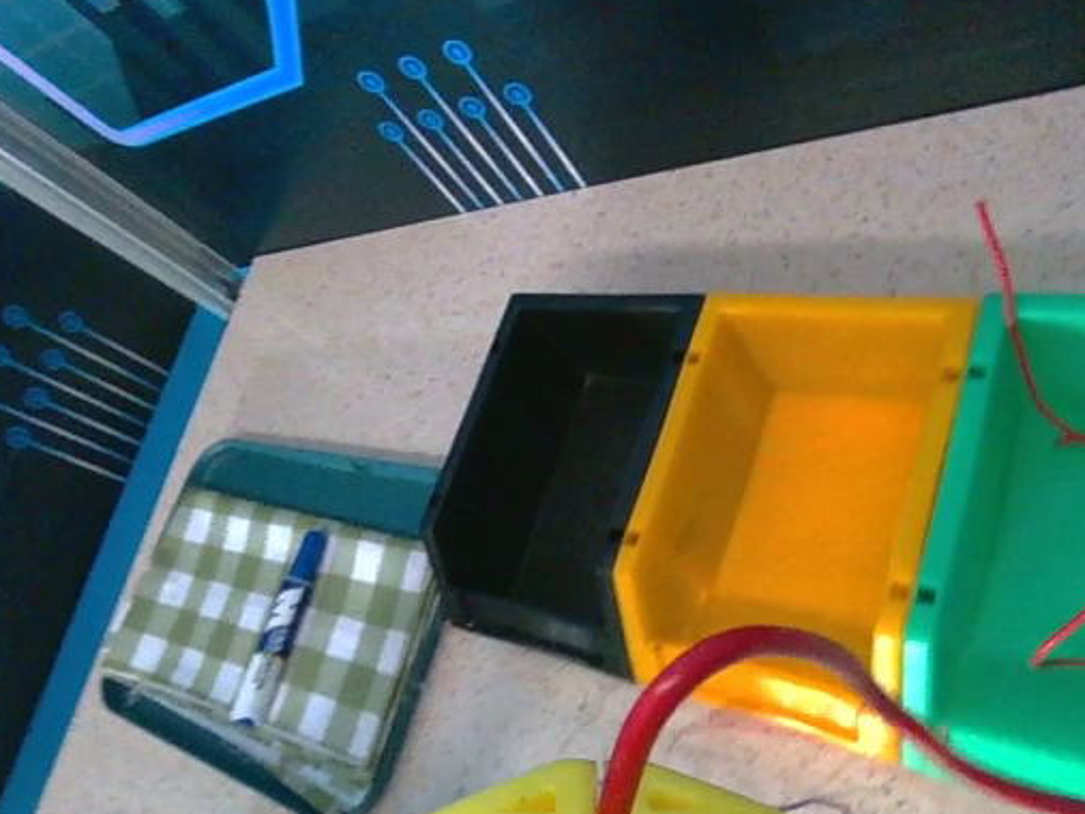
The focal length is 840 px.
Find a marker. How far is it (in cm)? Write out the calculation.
Pixel: (262, 677)
Opposite edges: (244, 724), (319, 532)
Span in the image = sqrt((319 - 244)^2 + (724 - 532)^2) = 206 px
Physical span: about 12.9 cm
Depth = focal length * physical span / span in the image = 840 * 12.9 / 206 = 52.6 cm
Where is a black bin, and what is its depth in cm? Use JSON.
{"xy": [543, 470], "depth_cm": 48.3}
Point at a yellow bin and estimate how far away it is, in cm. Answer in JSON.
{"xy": [783, 508], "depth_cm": 41.4}
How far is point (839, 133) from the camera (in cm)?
48.9
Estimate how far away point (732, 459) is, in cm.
40.9
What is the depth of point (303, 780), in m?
0.49
